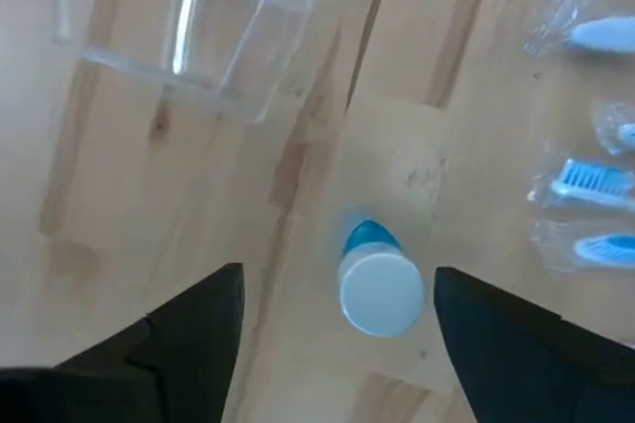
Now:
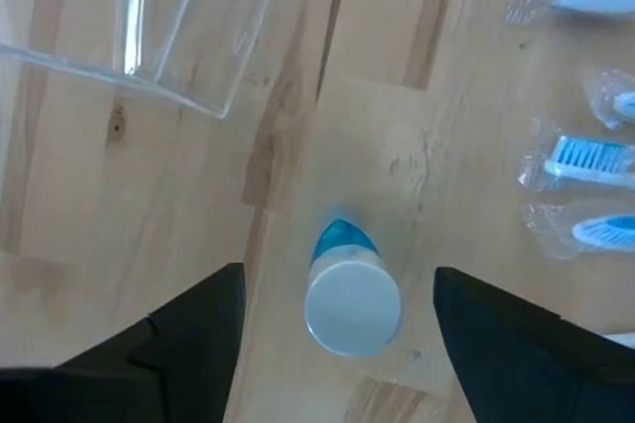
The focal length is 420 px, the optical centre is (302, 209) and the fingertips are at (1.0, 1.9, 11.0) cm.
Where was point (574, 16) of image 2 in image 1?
[584, 52]
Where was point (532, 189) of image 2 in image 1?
[538, 206]
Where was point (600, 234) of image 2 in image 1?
[600, 251]
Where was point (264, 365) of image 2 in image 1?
[282, 356]
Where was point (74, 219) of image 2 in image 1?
[113, 209]
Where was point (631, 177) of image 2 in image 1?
[630, 201]
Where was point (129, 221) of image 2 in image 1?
[164, 215]
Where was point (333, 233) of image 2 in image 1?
[362, 231]
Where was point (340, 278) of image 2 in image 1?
[372, 269]
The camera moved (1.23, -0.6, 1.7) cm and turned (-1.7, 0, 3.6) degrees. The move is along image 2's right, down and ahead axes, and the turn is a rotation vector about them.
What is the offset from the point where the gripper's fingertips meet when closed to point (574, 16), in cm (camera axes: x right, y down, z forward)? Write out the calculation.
Match in image 1: (584, 52)
Lens distortion: small
Corrected for the turn = (584, 52) rotated by (1.7, 0, -3.6) degrees = (577, 20)
Shift in y = 20 - 16 = 4 px, too small to triangulate
Estimated depth: about 19.5 cm
Right of the camera: about 12.8 cm
Down from the camera: about -9.1 cm
Offset = (right, down, depth) - fingertips = (12.8, -9.1, 19.5) - (1.0, 1.9, 11.0) = (11.8, -11.0, 8.5) cm
Is that point where the fingertips would close? no
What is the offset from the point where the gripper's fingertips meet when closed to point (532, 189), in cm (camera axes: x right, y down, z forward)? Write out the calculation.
Match in image 1: (538, 206)
Lens distortion: small
Corrected for the turn = (538, 206) rotated by (1.7, 0, -3.6) degrees = (537, 179)
Shift in y = 179 - 189 = -10 px
Pixels from centre = 179 - 209 = -30 px
Depth = (focal length * move down - pixels from centre * move ahead) / shift = (420 * (-0.6) - (-30) * 1.7) / (-10) = (-252 - (-51)) / (-10) = -201 / (-10) = 20.1 cm
Right of the camera = (x - centre x) * depth / focal length = (532 - 302) * 20.1 / 420 = 11.0 cm
Down from the camera = (y - centre y) * depth / focal length = (189 - 209) * 20.1 / 420 = -1.0 cm
Offset = (right, down, depth) - fingertips = (11.0, -1.0, 20.1) - (1.0, 1.9, 11.0) = (10.0, -2.9, 9.1) cm
Is that point where the fingertips would close? no
